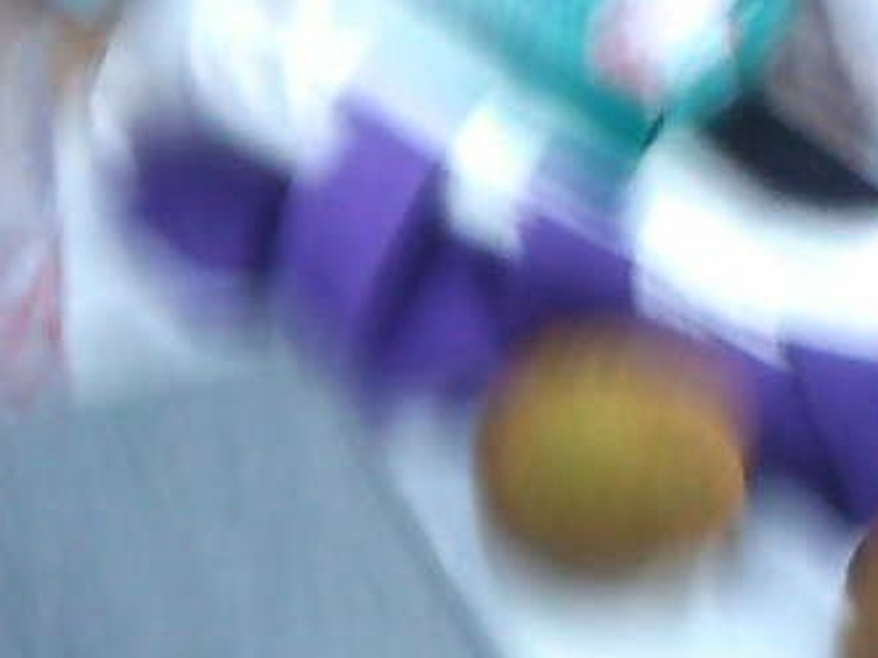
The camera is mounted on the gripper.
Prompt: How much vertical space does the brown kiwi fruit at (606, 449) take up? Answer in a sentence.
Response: It's 50 mm tall.

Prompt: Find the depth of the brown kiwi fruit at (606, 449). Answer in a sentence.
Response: I'd estimate 291 mm.

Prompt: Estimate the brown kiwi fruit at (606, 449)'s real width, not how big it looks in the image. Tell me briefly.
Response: 67 mm wide.

